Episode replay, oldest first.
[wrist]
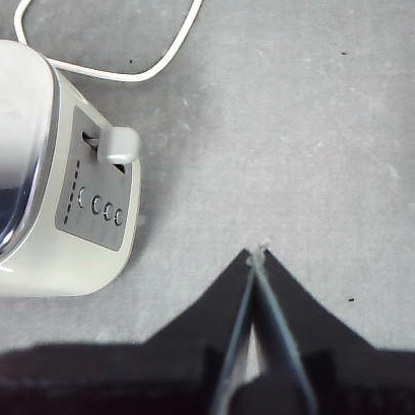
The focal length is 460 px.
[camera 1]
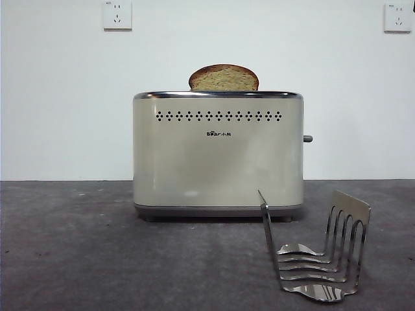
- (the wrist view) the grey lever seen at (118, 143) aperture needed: 36 millimeters
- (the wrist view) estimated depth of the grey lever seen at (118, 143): 312 millimeters
